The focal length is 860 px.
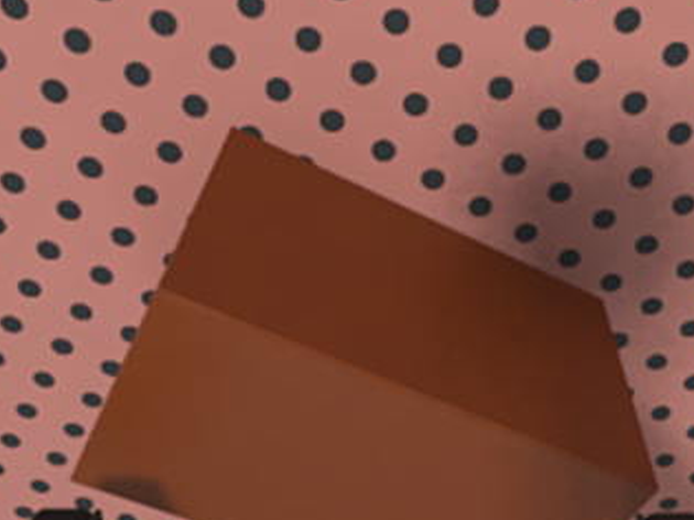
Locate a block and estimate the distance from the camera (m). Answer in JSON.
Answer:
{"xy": [373, 395], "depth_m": 0.129}

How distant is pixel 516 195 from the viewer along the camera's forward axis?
6.72 inches

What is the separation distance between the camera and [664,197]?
168mm

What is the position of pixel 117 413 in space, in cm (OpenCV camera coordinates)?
(-3.4, 2.3, 13.5)

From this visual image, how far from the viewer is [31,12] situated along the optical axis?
0.158 m

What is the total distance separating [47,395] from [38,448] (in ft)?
0.059

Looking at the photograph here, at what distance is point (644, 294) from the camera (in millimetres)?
182

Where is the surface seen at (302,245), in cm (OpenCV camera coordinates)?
(-0.7, -0.2, 14.6)

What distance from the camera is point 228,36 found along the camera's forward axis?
0.158m

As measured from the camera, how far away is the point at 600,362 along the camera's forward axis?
161 mm

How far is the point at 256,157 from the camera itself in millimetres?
161

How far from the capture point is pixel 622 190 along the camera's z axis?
0.168m
